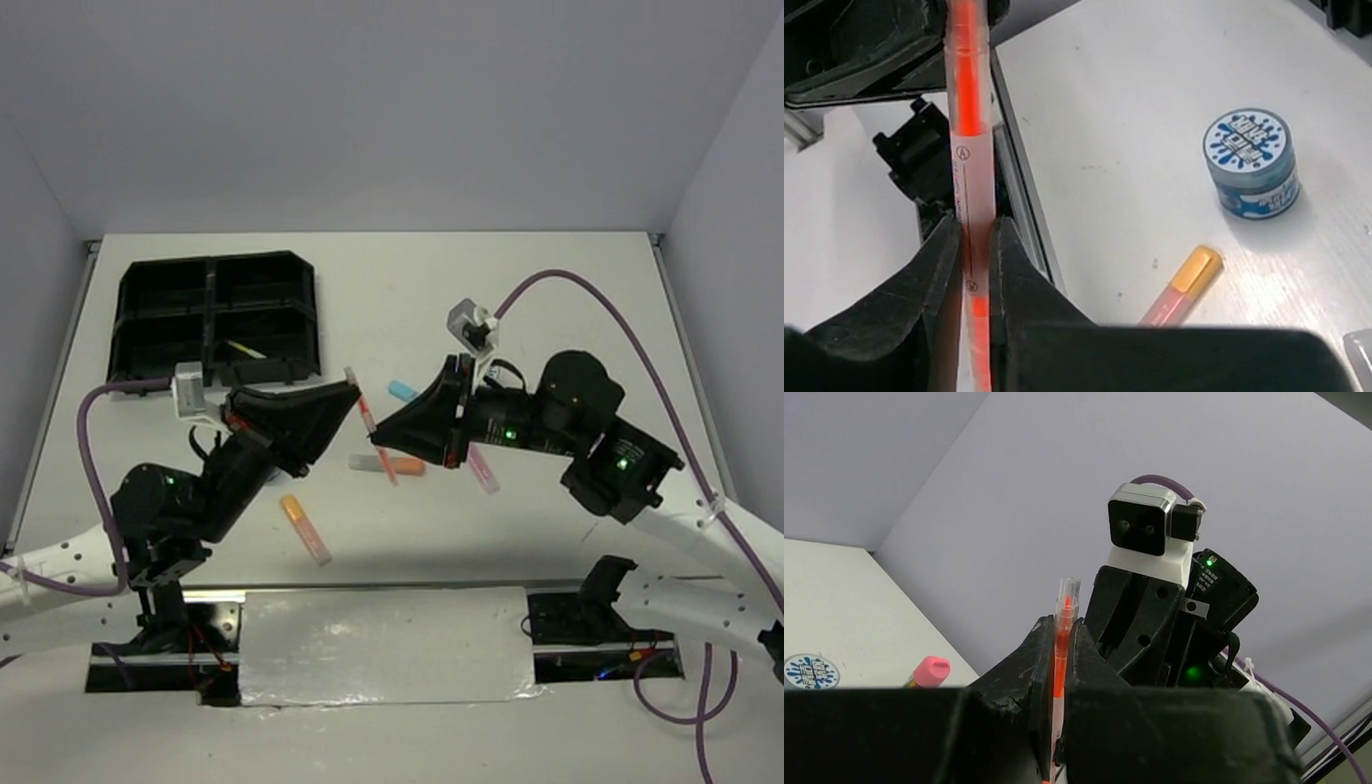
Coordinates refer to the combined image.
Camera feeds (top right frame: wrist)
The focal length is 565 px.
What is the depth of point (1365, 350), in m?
0.367
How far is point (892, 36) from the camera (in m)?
0.132
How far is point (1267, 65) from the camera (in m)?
0.546
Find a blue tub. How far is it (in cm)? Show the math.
Location: (1250, 160)
Edges: (1238, 109), (1265, 219)
Size in the image = sqrt((1265 - 1238)^2 + (219 - 109)^2) = 113 px
Actual size ≈ 9.2 cm
Depth = focal length * actual size / size in the image = 565 * 9.2 / 113 = 46.0 cm
